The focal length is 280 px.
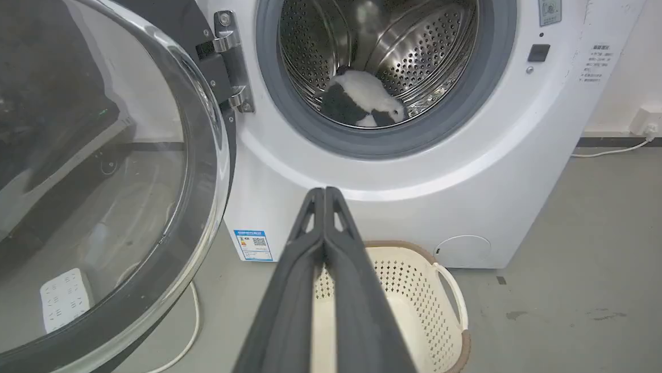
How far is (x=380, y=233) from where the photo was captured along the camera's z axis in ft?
1.83

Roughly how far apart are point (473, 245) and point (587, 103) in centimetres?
31.6

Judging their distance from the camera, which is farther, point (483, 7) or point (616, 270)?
point (616, 270)

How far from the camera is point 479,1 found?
12.85 inches

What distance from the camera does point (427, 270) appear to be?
19.83 inches

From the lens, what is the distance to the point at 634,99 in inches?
33.75

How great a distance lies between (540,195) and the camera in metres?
0.47

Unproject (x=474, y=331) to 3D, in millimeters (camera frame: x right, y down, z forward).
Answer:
(282, 284, 541)

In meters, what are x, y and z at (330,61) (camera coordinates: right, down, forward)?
(-0.002, -0.319, 0.695)

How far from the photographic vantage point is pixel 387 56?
69.0cm

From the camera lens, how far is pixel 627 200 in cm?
76.9

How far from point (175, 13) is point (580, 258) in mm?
915

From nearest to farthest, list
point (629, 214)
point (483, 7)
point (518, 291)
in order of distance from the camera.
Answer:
point (483, 7), point (518, 291), point (629, 214)

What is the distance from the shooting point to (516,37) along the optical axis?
33.7 cm

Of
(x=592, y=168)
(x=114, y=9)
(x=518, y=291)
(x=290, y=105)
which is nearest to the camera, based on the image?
(x=114, y=9)

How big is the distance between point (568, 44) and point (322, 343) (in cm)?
59.2

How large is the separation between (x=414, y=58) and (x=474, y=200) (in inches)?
15.21

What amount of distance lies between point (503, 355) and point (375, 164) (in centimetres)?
42.8

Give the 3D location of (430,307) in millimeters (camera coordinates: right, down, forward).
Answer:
(182, 223, 509)

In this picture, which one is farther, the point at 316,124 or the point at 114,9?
the point at 316,124

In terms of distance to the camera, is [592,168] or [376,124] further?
[592,168]

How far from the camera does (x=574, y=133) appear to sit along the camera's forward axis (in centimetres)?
38.8

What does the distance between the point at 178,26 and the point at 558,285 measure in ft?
2.73
